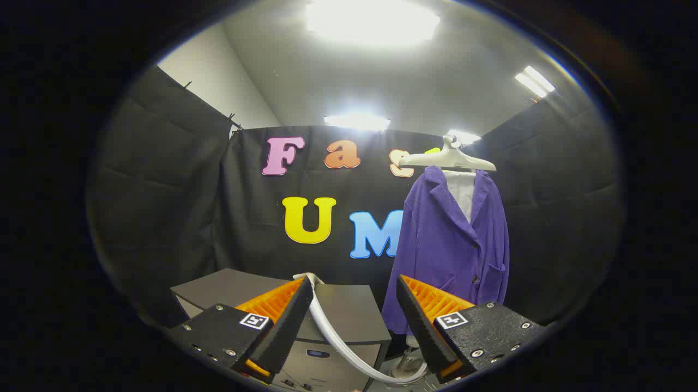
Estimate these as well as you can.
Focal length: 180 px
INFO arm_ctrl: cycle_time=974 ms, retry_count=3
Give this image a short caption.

Gripper facing a hanging purple jacket

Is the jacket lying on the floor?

No, it's on a hanger.

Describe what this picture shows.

A fisheye view past two orange-lined gripper fingers shows a purple jacket on a white hanger, grey cabinets, and colourful letters on a black backdrop.

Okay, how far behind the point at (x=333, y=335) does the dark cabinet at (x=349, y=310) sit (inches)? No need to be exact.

5

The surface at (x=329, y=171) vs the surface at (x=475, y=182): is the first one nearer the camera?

nope

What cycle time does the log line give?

974 ms

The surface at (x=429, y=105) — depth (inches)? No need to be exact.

94

